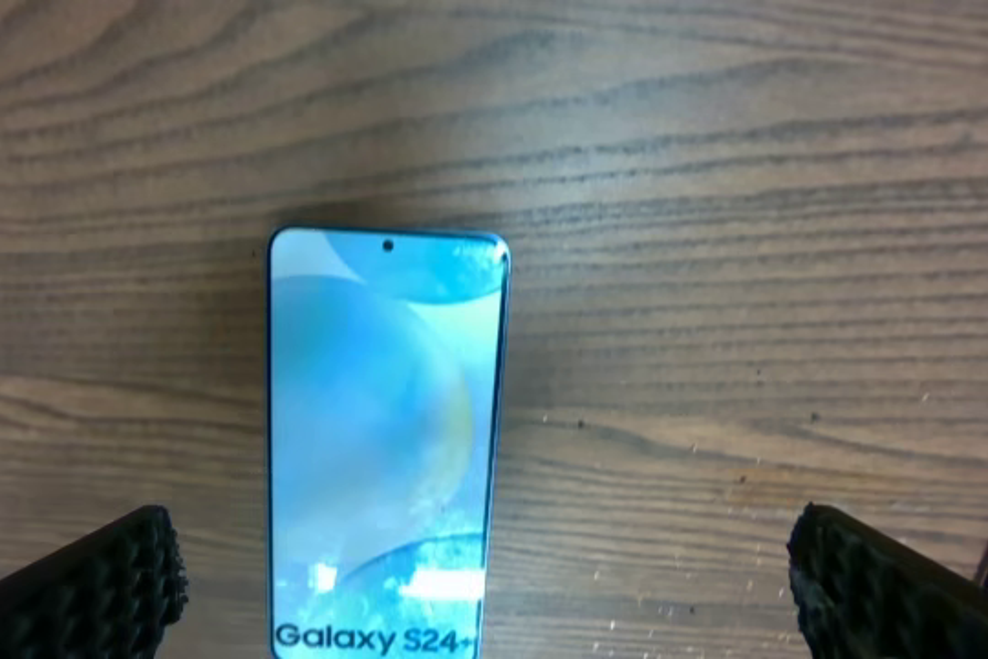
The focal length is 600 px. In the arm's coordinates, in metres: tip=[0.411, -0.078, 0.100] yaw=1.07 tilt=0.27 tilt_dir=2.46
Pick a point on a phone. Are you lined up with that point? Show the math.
Phone: at (386, 440)
Spot straight below the gripper: (448, 378)
Offset right in the picture ≈ -0.020 m
Offset up in the picture ≈ -0.021 m
Picture right, in the arm's axes = (cos(yaw), sin(yaw)) = (cos(1.07), sin(1.07)) = (0.480, 0.877)
Picture up, in the arm's axes = (-sin(yaw), cos(yaw)) = (-0.877, 0.480)
Move = offset right · picture right + offset up · picture up = -0.020 · (0.480, 0.877) + (-0.021) · (-0.877, 0.480) = (0.009, -0.028) m
New position = tip + move = (0.411, -0.078) + (0.009, -0.028) = (0.420, -0.106) m
Length of the move = √(0.009² + (-0.028)²) = 0.029 m
Lined up (within 0.02 m)? 0.029 ≥ 0.02, so no
